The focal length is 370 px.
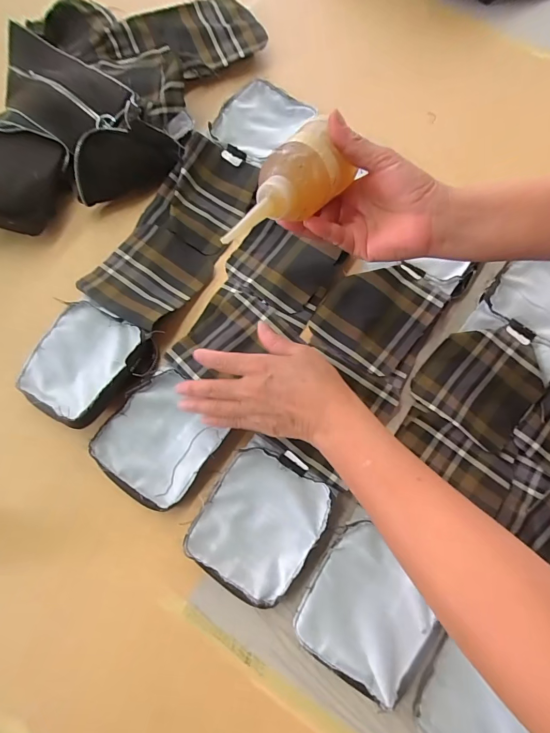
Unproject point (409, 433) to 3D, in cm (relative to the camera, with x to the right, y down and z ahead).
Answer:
(15.0, 7.5, 41.2)

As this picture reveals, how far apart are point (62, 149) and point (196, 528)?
47.5 centimetres

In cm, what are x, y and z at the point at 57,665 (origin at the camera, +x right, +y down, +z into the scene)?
(-21.0, 28.7, 35.6)

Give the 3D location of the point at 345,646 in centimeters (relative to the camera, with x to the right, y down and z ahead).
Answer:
(6.6, 26.4, 34.9)

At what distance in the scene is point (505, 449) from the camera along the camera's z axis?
1.322 ft

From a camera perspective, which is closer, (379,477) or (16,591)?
(379,477)

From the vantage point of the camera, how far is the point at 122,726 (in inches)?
13.47

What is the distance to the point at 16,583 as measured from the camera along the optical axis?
37.5cm

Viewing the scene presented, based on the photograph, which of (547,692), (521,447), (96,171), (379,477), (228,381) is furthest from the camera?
(96,171)

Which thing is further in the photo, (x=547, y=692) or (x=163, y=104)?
(x=163, y=104)

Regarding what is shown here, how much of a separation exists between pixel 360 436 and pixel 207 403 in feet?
0.52

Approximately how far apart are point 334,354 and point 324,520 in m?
0.18

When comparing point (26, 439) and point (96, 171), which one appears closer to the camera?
point (26, 439)

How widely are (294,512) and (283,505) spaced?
0.01 metres

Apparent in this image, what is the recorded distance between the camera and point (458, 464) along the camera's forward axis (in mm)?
398

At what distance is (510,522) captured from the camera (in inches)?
15.11

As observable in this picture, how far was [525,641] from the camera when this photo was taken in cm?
18.8

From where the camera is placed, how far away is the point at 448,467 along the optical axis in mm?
399

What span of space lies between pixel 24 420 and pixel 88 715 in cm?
29.3

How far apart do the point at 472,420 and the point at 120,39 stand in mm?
676

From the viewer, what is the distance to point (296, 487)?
1.268 feet

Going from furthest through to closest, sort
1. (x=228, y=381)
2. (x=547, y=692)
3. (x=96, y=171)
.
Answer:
(x=96, y=171), (x=228, y=381), (x=547, y=692)

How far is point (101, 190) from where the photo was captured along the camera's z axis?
46.5cm
